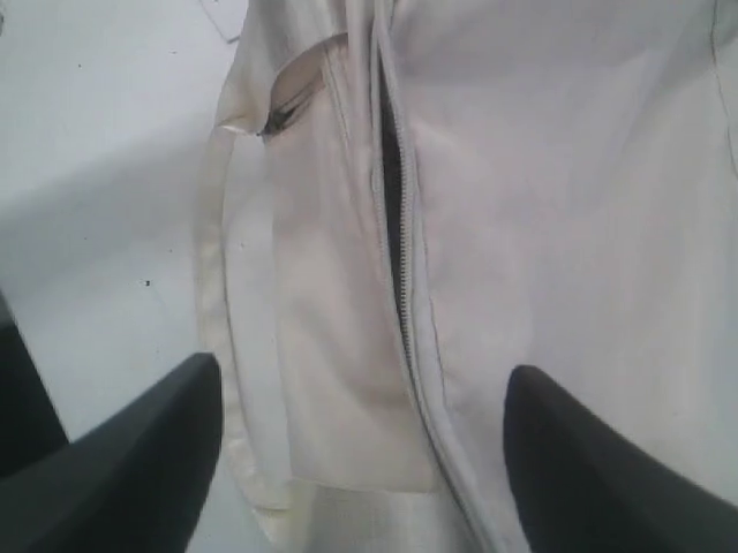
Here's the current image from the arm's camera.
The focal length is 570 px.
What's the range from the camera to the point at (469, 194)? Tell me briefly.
The depth of the point at (469, 194) is 10.3 inches.

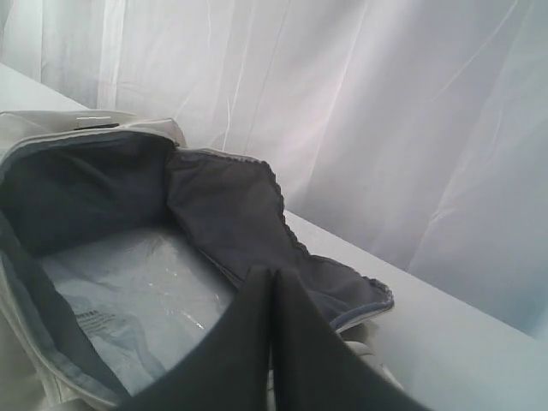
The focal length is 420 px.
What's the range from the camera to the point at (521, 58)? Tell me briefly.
The depth of the point at (521, 58) is 25.0 inches.

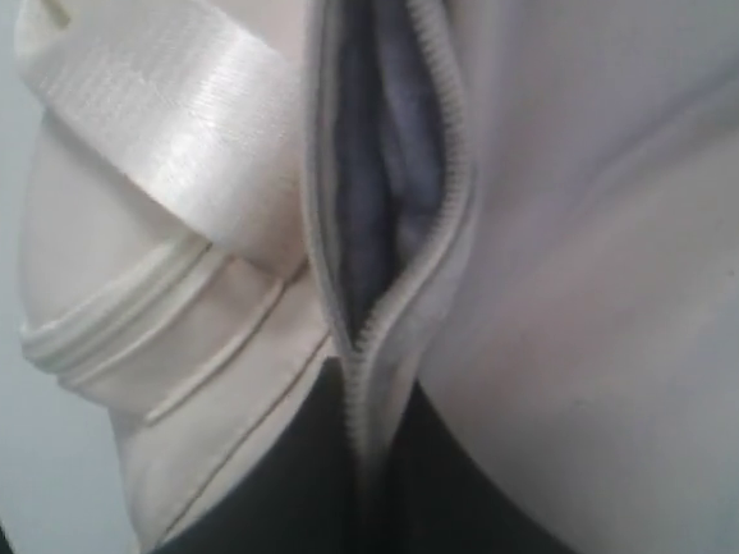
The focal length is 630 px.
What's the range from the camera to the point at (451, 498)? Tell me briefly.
The depth of the point at (451, 498) is 3.0 inches.

